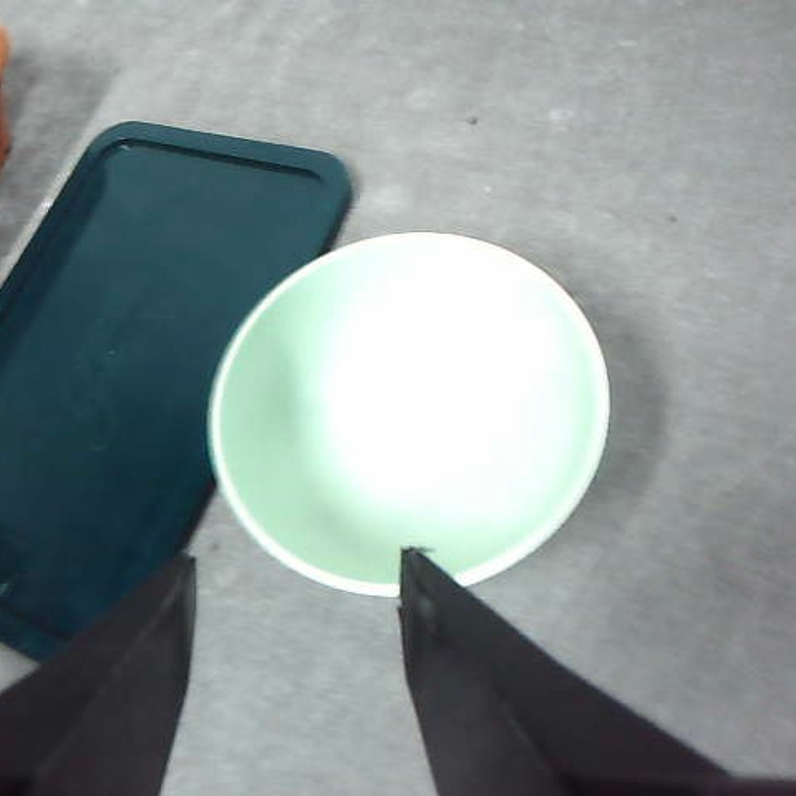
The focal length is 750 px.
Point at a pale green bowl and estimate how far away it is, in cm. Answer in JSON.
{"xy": [410, 397], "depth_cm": 32.3}
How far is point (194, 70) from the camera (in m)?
0.442
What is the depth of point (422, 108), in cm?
38.4
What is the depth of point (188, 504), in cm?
32.0
